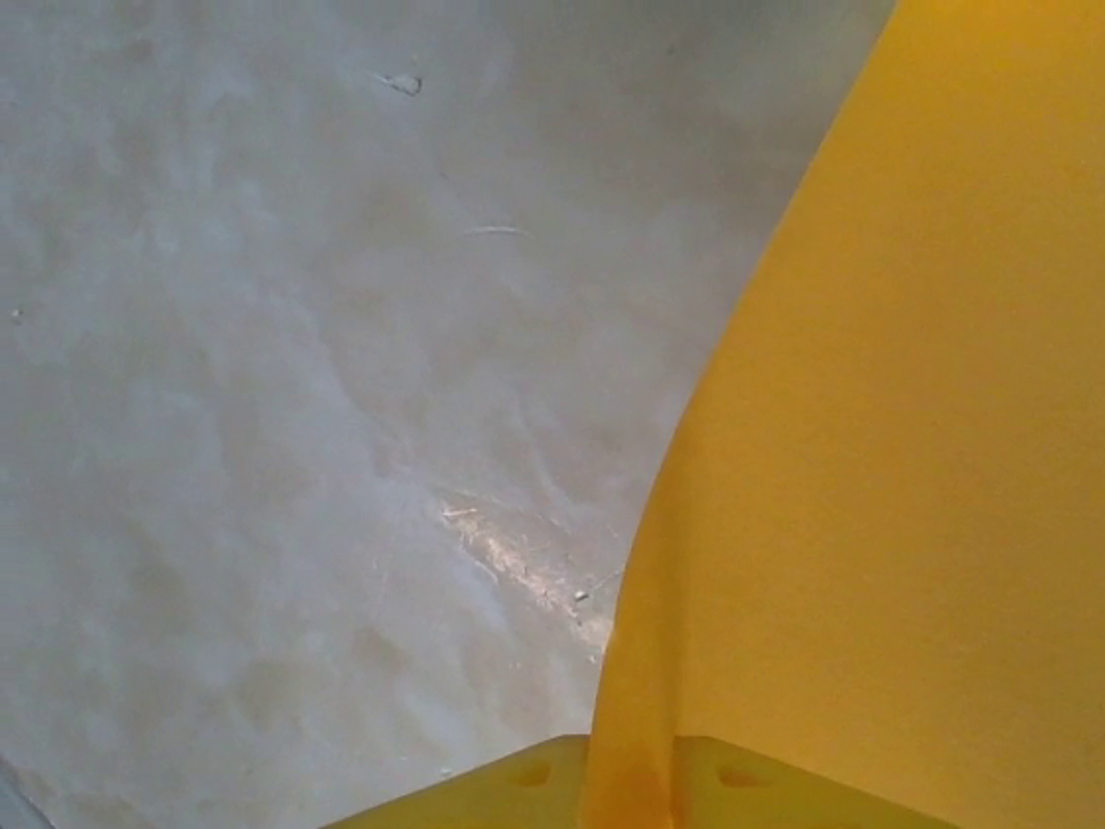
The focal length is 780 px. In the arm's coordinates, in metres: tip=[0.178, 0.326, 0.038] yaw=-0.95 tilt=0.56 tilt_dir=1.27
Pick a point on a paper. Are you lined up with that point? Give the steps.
Paper: pixel (987, 395)
Spot straight below the gripper: (696, 712)
Error right in the image ≈ 0.040 m
Error up in the image ≈ 0.047 m
Image right, in the arm's axes = (cos(yaw), sin(yaw)) = (cos(-0.95), sin(-0.95)) = (0.582, -0.813)
Image up, in the arm's axes = (-sin(yaw), cos(yaw)) = (0.813, 0.582)
Move = error right × image right + error up × image up = 0.040 × (0.582, -0.813) + 0.047 × (0.813, 0.582) = (0.061, -0.005) m
New position = tip + move = (0.178, 0.326) + (0.061, -0.005) = (0.239, 0.321) m
Length of the move = √(0.061² + (-0.005)²) = 0.061 m
Lined up (within 0.02 m)? 0.061 ≥ 0.02, so no
